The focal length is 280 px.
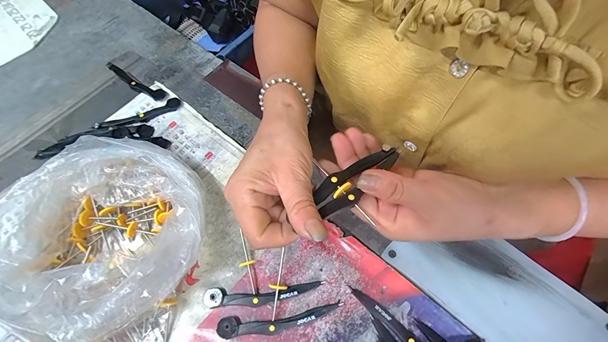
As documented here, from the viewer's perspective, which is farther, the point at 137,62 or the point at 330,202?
the point at 137,62

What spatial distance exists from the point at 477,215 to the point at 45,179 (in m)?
0.379

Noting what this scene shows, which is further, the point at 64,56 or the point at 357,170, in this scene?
the point at 64,56

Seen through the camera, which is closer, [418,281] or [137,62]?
[418,281]

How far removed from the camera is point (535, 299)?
0.867ft

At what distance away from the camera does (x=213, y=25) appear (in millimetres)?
624

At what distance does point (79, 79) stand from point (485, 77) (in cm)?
49.2

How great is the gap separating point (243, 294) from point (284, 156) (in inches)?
5.99

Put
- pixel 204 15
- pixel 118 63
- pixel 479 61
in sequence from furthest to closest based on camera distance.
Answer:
pixel 204 15 > pixel 118 63 > pixel 479 61

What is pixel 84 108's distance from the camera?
38.1 centimetres

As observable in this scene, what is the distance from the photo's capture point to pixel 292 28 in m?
0.322

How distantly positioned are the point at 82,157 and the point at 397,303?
34.1cm

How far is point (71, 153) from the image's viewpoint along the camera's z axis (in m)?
0.277

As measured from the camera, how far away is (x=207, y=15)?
2.060ft

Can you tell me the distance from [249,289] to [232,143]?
16.9cm

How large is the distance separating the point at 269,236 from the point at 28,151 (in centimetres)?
35.4

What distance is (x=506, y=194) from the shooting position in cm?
23.3

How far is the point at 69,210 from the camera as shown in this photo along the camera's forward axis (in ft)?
1.000

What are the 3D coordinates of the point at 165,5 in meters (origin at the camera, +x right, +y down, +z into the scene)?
(-0.340, -0.406, 0.692)

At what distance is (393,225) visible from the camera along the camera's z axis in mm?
223

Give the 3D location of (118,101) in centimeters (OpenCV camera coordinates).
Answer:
(-24.8, -9.3, 37.7)

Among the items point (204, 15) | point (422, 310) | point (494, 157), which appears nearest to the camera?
point (494, 157)

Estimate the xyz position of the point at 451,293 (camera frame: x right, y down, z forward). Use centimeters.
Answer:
(13.9, 11.5, 26.6)
